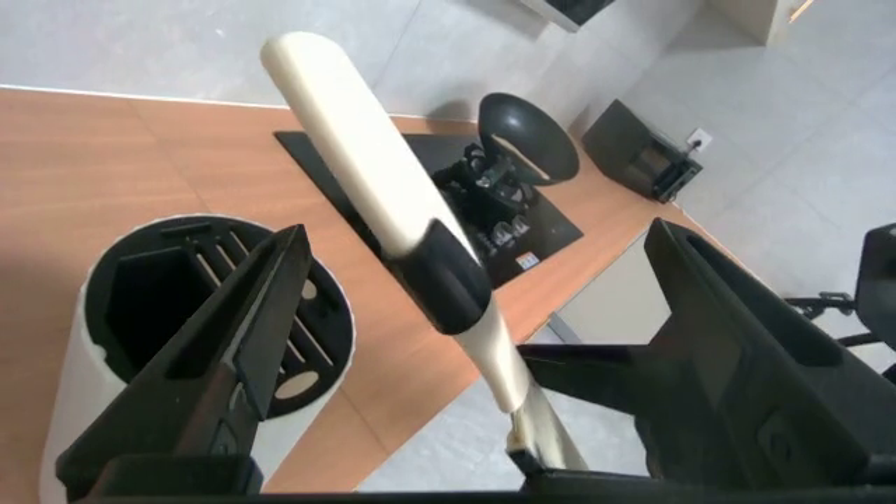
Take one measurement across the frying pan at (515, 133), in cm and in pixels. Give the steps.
Real size ≈ 24.6 cm
Edge pixels: (480, 106), (571, 176)
Apparent size = √((571 - 480)² + (176 - 106)²) = 115 px
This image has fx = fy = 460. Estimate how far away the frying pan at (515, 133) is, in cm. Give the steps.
Distance = focal length × real size / apparent size = 460 × 24.6 / 115 = 98.4 cm
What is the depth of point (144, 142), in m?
0.557
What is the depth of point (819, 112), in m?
1.490
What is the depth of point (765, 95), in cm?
156.4
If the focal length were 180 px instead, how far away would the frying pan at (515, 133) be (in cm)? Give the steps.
Distance = focal length × real size / apparent size = 180 × 24.6 / 115 = 38.5 cm
